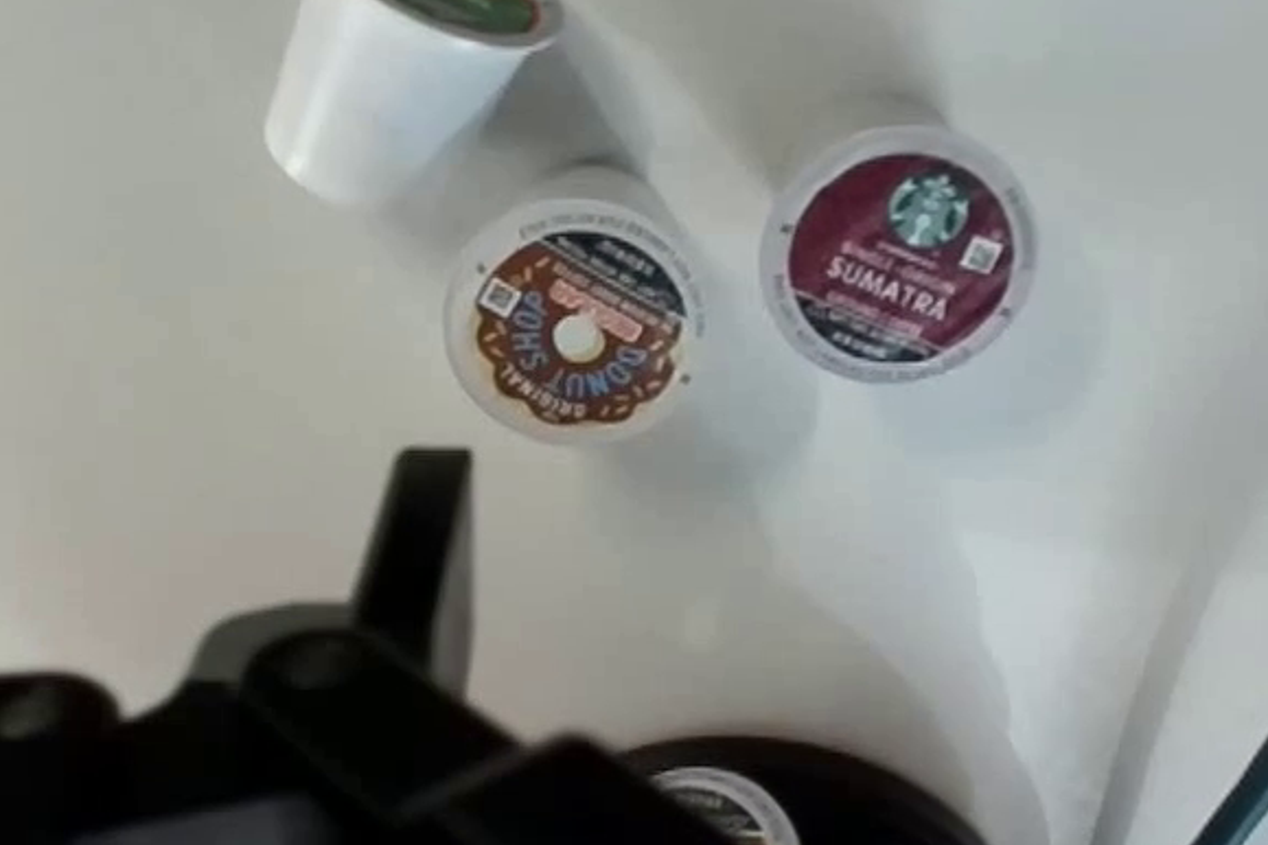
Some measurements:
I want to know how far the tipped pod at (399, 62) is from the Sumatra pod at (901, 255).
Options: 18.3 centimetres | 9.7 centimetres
9.7 centimetres
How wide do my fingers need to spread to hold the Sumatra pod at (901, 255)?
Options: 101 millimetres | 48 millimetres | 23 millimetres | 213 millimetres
48 millimetres
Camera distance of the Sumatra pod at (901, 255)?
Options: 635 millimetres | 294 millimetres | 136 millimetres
294 millimetres
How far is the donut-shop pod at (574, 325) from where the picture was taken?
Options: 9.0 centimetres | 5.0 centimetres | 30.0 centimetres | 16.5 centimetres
30.0 centimetres
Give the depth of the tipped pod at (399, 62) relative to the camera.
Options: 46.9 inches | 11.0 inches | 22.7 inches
11.0 inches
